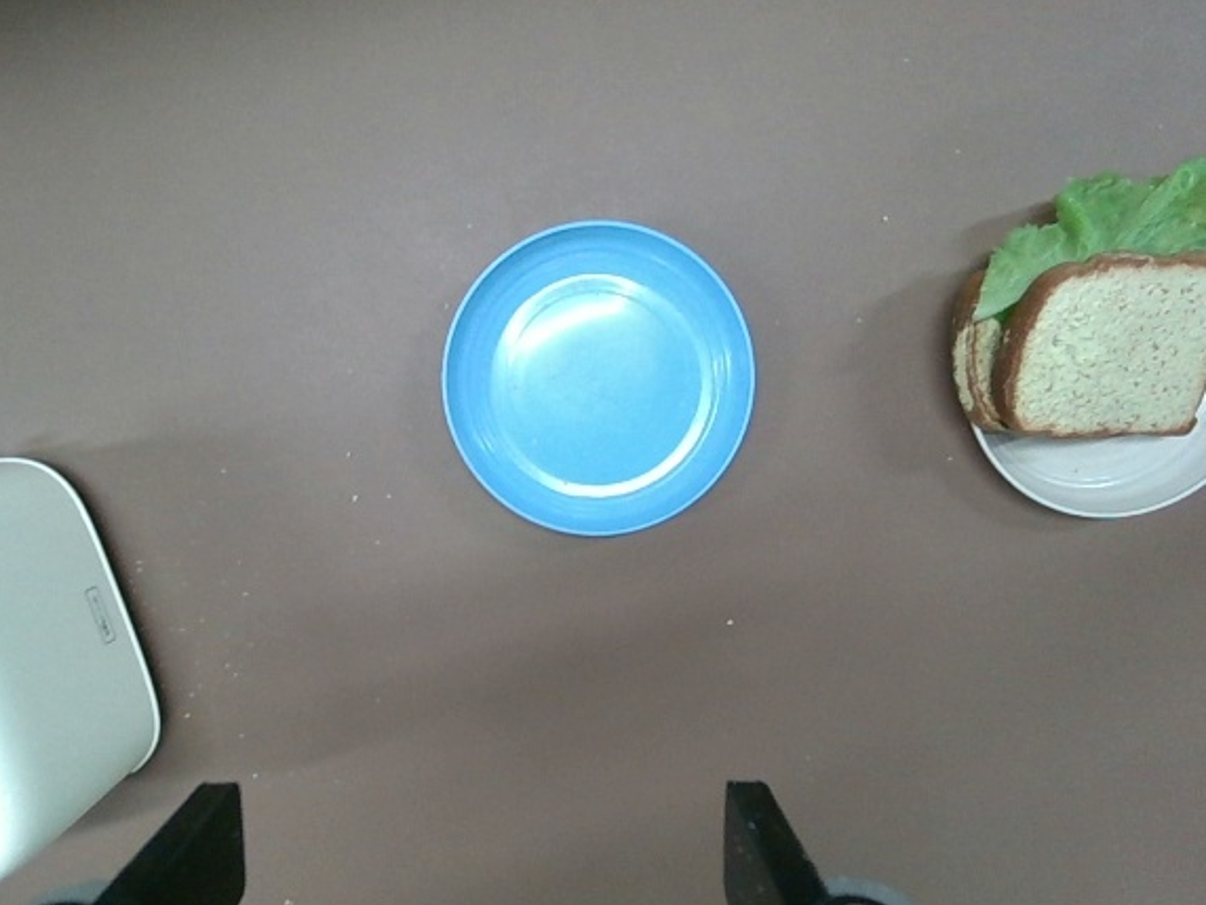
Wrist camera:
I'd like to know the distance between the white toaster seen at (5, 682) and the sandwich seen at (1082, 317).
(A) 120.9 centimetres
(B) 17.5 centimetres
(C) 33.4 centimetres
(D) 63.5 centimetres
Answer: (D) 63.5 centimetres
The blue plate seen at (599, 366) less wide than 47 centimetres?
(A) Yes
(B) No
Answer: (A) Yes
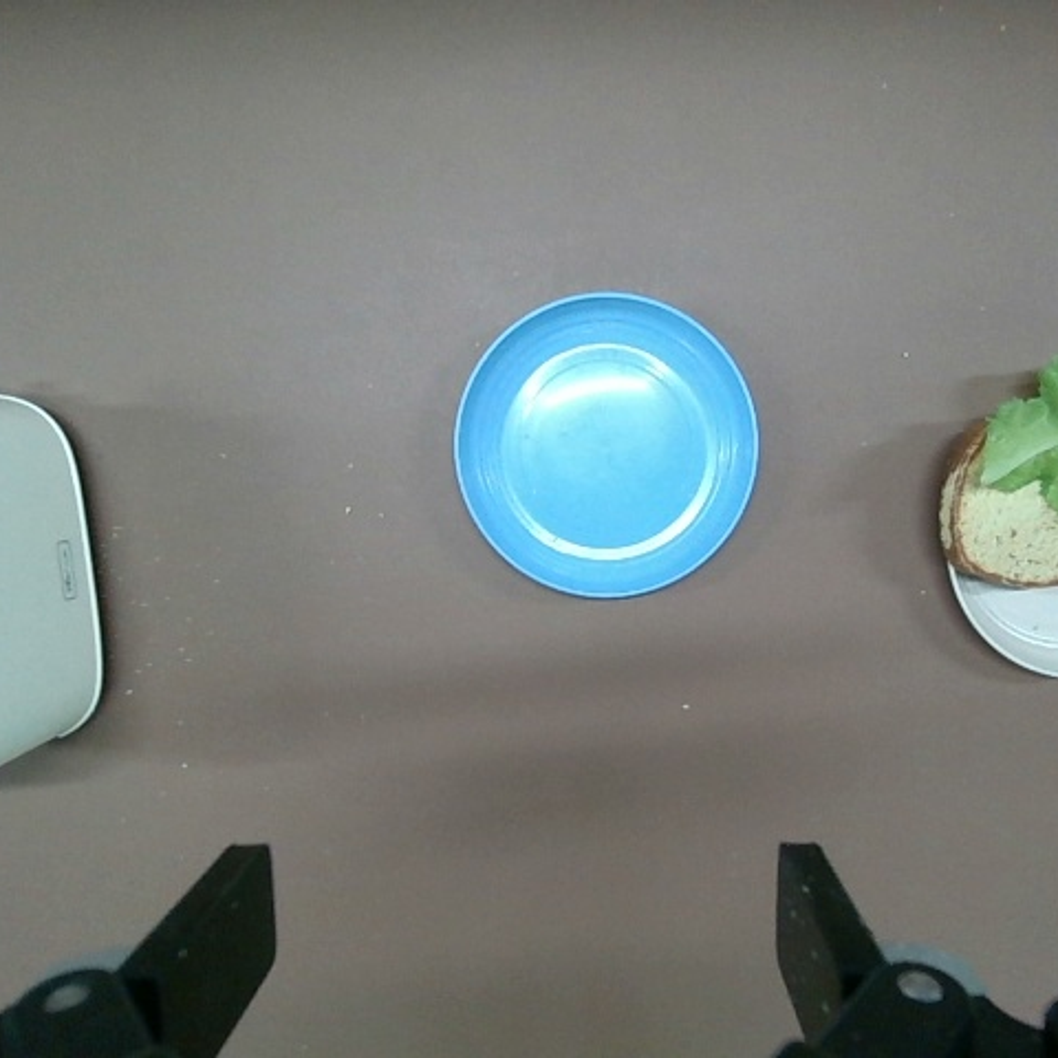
I'd like to know the distance between the blue plate seen at (607, 417) and the slice seen at (1003, 538).
(A) 27.4 centimetres
(B) 14.7 centimetres
(C) 4.3 centimetres
(D) 7.9 centimetres
Answer: (A) 27.4 centimetres
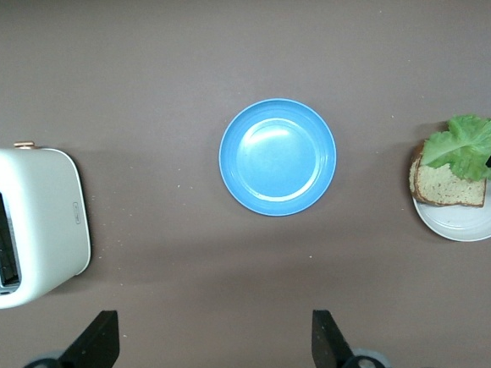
I'd like to know the distance between the blue plate seen at (278, 147) and the toaster seen at (23, 189).
(A) 71.1 centimetres
(B) 128.8 centimetres
(C) 39.2 centimetres
(D) 233.7 centimetres
Answer: (C) 39.2 centimetres
